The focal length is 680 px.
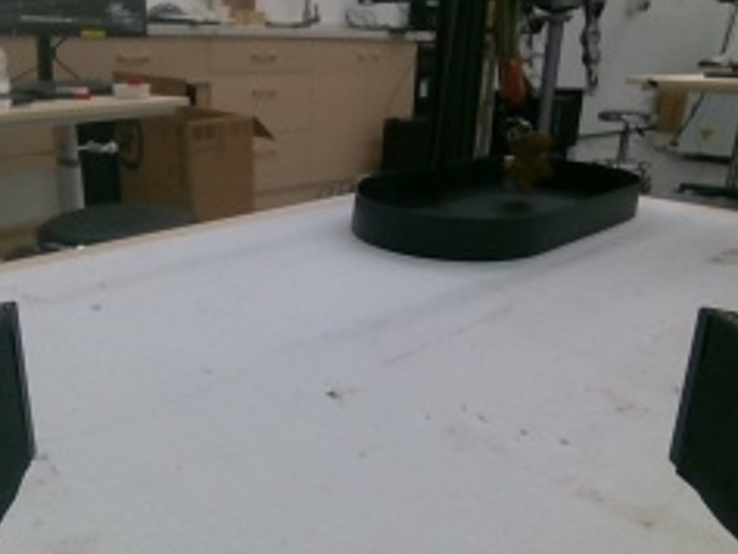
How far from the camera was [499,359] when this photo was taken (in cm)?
32.2

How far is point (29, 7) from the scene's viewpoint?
1.703 meters

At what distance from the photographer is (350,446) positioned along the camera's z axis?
0.243 meters

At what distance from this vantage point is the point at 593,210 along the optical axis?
52.8cm

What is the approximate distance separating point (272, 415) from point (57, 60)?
2361 millimetres

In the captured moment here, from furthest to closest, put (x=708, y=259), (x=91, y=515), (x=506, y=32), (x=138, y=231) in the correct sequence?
(x=138, y=231) → (x=506, y=32) → (x=708, y=259) → (x=91, y=515)

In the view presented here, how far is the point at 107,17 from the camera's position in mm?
1865

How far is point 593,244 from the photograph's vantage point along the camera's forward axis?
0.514 m

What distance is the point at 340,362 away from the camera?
30.7 cm

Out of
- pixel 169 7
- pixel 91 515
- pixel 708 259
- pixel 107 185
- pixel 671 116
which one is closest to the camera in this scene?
pixel 91 515

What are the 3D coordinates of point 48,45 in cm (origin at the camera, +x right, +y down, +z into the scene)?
(-92.6, -67.2, 186.6)

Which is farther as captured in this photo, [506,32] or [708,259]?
[506,32]

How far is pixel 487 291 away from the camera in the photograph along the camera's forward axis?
411 millimetres

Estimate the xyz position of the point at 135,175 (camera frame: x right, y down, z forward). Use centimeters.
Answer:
(-86.9, -37.7, 243.8)

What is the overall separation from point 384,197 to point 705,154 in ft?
12.559

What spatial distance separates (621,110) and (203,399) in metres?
4.433

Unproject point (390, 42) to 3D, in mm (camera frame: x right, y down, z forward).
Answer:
(98, -1178, 3460)

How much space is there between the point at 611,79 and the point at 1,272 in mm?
4450

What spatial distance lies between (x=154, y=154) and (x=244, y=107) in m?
0.667

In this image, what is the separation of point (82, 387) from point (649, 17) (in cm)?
456.0

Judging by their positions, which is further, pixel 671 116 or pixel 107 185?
pixel 671 116

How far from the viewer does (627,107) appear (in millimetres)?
4383
